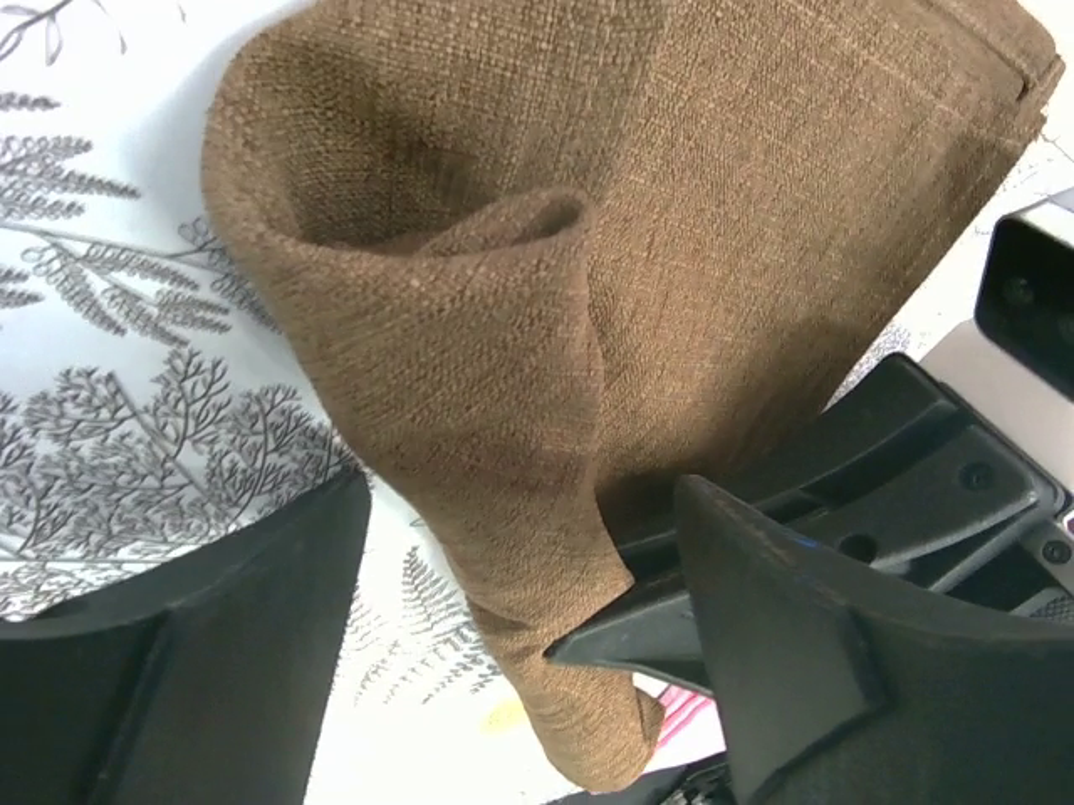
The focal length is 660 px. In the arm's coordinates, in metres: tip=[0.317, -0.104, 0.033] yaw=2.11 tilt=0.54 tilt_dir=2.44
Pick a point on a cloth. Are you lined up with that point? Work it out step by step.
Cloth: at (573, 250)
Spot straight below the gripper: (517, 488)
Error right in the image ≈ 0.003 m
Error up in the image ≈ 0.063 m
Image right, in the arm's axes = (cos(yaw), sin(yaw)) = (cos(2.11), sin(2.11)) = (-0.513, 0.858)
Image up, in the arm's axes = (-sin(yaw), cos(yaw)) = (-0.858, -0.513)
Move = error right × image right + error up × image up = 0.003 × (-0.513, 0.858) + 0.063 × (-0.858, -0.513) = (-0.056, -0.030) m
Goal = tip + move = (0.317, -0.104) + (-0.056, -0.030) = (0.261, -0.134) m
Distance to move = √((-0.056)² + (-0.030)²) = 0.064 m
Lined up (within 0.02 m)? 0.064 ≥ 0.02, so no
